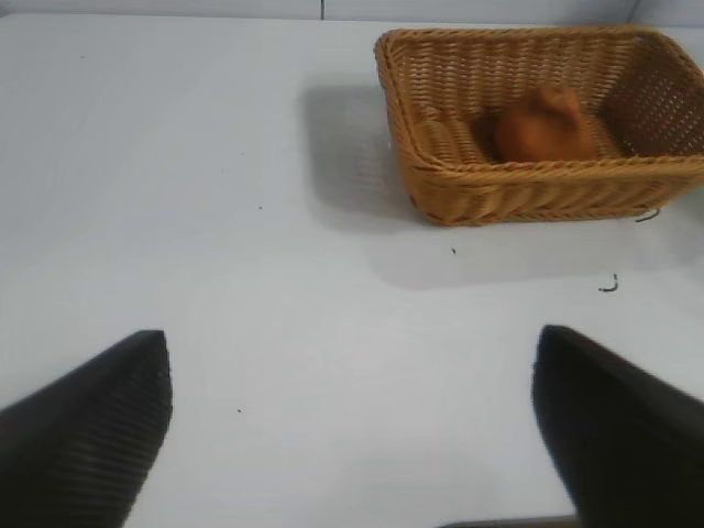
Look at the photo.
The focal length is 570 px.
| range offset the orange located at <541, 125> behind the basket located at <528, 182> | 66 millimeters |
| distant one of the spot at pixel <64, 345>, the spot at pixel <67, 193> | The spot at pixel <67, 193> |
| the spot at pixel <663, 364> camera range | 412 millimeters |
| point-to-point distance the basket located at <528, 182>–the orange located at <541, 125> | 91 millimeters |
